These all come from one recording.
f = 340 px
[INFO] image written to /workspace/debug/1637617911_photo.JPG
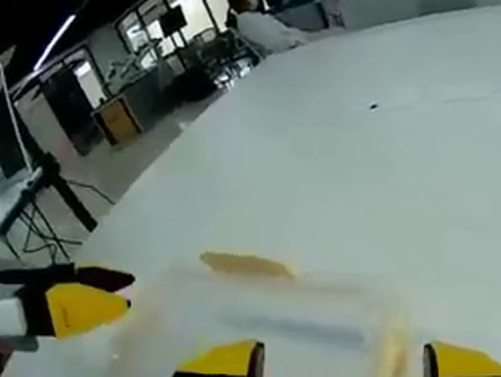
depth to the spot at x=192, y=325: 0.281 m
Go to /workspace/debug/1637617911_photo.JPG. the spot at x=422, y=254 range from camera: 0.221 m
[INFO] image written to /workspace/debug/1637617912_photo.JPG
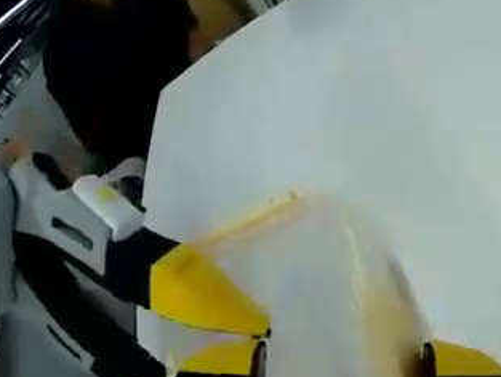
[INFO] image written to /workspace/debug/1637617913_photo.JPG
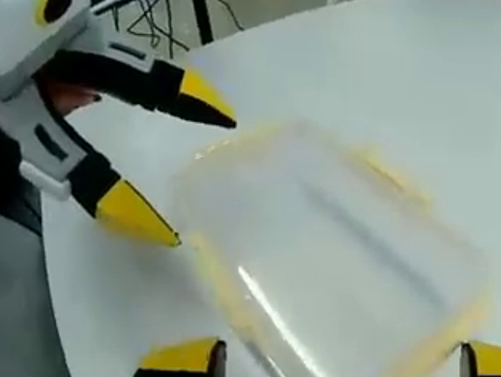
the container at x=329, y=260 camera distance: 0.223 m
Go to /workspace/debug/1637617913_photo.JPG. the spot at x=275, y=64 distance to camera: 0.466 m
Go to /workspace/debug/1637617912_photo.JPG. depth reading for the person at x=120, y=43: 0.665 m
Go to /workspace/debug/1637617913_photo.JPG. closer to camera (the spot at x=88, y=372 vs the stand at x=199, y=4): The spot at x=88, y=372
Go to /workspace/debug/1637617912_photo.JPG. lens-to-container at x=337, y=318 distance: 0.184 m
